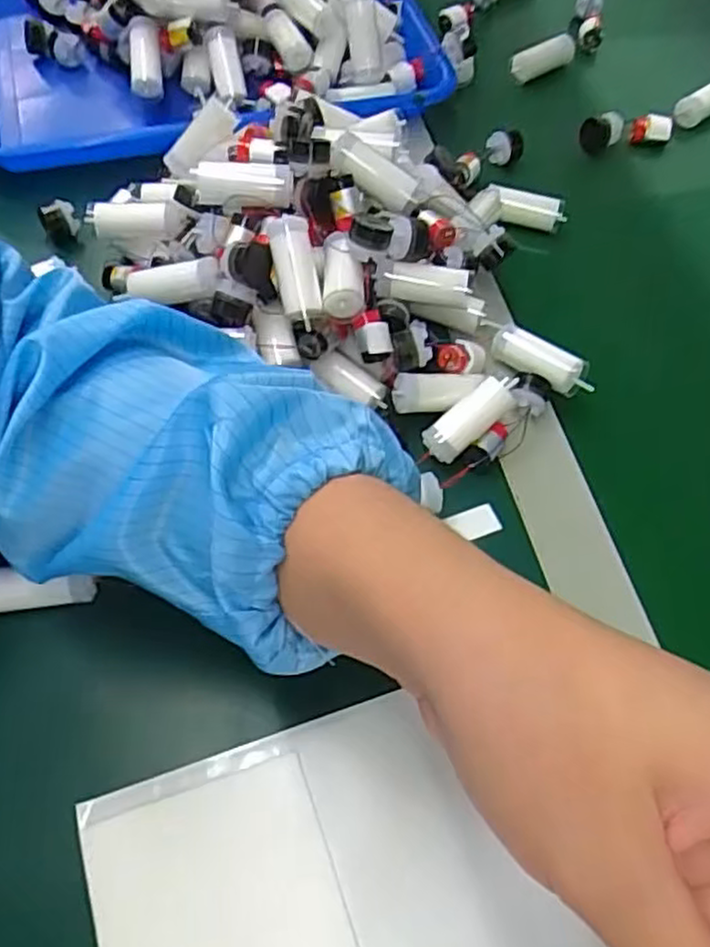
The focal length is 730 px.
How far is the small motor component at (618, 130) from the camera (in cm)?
53.2
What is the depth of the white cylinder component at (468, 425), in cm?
37.0
